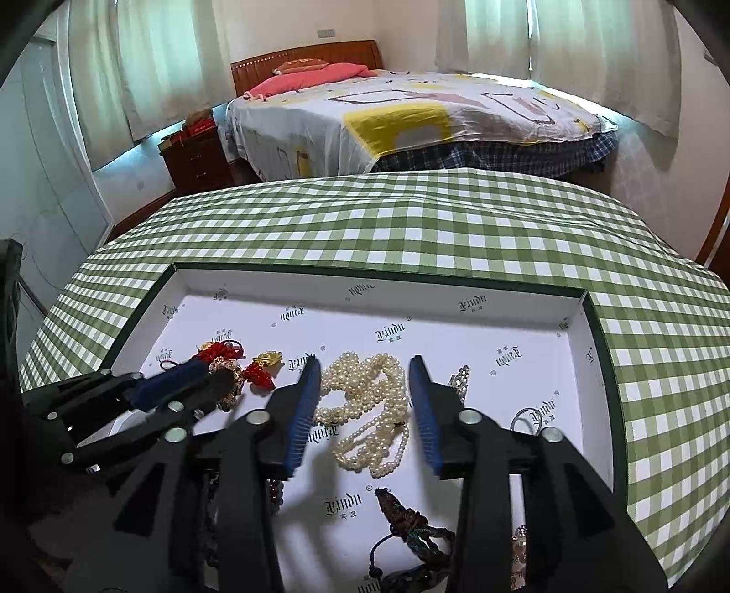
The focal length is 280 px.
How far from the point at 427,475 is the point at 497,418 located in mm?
49

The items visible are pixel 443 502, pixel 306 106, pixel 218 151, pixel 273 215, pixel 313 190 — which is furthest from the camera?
pixel 218 151

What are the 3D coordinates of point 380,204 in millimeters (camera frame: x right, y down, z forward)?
(16, -91, 276)

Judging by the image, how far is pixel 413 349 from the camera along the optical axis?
0.17 m

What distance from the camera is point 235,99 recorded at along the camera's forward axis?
160.7 centimetres

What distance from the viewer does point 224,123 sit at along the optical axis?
171.4 cm

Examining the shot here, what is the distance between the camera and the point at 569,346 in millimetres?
149

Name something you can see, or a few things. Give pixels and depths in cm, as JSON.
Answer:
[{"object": "blue plaid sheet", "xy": [493, 156], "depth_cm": 55.6}]

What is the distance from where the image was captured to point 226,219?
0.33 metres

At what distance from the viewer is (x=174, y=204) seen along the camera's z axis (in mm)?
465

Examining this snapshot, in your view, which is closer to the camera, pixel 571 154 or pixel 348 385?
pixel 348 385

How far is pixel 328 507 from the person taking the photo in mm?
109

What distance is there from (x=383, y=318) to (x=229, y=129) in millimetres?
2242

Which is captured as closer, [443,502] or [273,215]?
[443,502]

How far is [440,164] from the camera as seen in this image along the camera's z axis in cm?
50.2

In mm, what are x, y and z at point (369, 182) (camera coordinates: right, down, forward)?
(6, -155, 368)

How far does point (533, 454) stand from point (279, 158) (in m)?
0.90

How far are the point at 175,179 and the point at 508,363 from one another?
2.22 m
